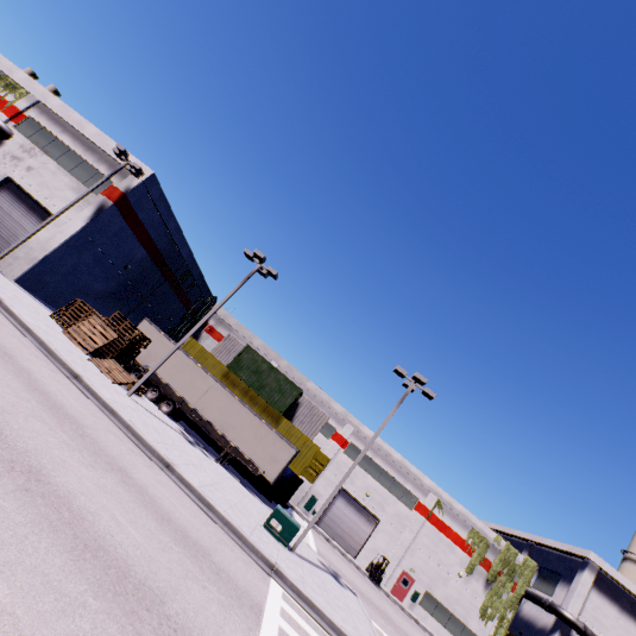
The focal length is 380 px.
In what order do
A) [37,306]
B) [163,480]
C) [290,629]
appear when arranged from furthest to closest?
[37,306] → [163,480] → [290,629]

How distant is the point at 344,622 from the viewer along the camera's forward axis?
515 inches

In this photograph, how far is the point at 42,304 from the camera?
23111 millimetres

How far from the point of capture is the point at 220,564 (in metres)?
9.74

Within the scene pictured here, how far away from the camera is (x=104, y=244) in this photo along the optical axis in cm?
2645

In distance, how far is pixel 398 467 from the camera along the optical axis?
133ft

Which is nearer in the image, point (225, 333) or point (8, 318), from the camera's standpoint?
point (8, 318)

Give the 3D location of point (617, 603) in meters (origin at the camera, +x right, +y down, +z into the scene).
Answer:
(29.51, 28.17, 37.59)

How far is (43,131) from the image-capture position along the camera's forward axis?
27.0 m

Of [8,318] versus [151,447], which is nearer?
[151,447]

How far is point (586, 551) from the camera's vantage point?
3889 cm

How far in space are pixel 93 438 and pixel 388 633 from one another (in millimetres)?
18432

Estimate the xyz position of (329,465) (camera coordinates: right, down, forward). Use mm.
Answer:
(1240, 15725, 40347)

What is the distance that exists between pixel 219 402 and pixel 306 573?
14273mm

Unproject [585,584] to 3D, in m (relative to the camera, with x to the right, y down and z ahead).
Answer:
(26.34, 26.29, 37.57)

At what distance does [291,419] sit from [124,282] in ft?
59.5

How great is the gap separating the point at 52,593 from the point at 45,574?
0.99ft

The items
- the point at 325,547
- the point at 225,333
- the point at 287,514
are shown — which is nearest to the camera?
the point at 287,514

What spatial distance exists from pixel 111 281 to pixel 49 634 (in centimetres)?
2914

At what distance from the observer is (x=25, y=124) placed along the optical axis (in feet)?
88.9

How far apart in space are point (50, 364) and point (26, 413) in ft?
20.2

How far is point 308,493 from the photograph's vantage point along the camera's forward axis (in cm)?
3920

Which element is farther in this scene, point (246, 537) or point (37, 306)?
point (37, 306)
